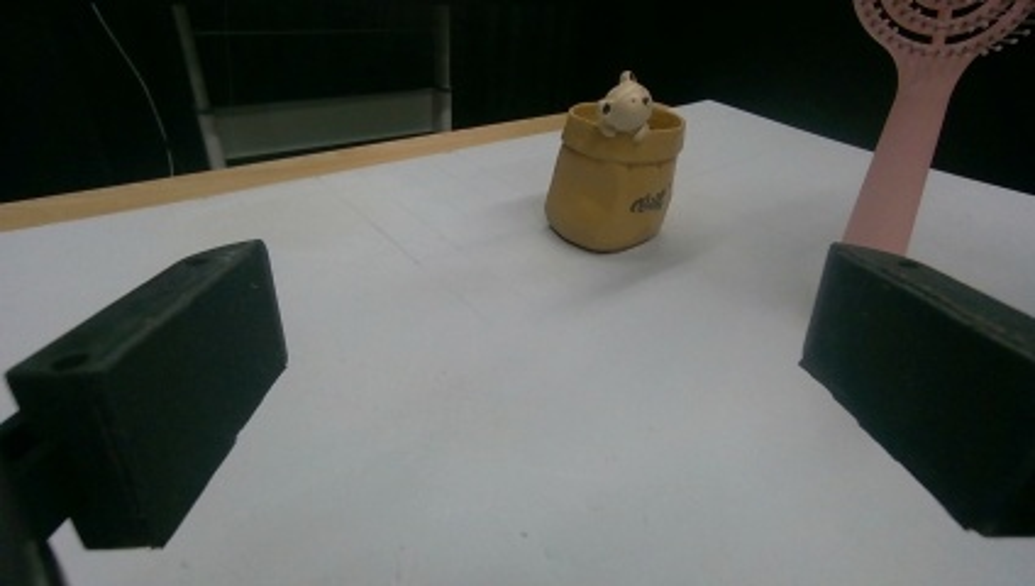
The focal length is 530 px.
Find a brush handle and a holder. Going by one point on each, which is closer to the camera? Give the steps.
Brush handle: pixel (899, 172), depth ~ 24.5 cm
Holder: pixel (613, 184), depth ~ 31.5 cm
Depths: 24.5 < 31.5
Closer: brush handle
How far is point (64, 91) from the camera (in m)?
1.217
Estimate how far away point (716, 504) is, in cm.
19.3
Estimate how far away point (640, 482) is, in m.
0.198
